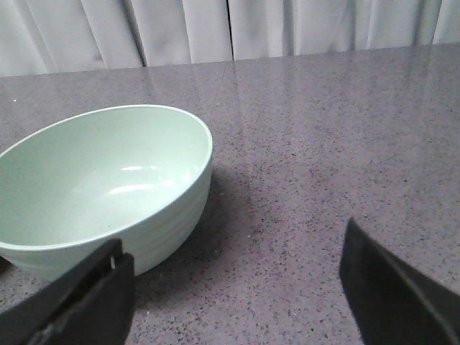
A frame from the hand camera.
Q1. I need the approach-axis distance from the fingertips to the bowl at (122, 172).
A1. ~27 centimetres

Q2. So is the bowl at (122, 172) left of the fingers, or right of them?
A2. left

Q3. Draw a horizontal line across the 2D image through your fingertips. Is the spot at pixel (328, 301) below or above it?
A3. below

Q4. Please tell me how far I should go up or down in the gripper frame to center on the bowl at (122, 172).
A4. down 8 centimetres

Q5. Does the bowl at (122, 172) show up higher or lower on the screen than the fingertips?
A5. higher

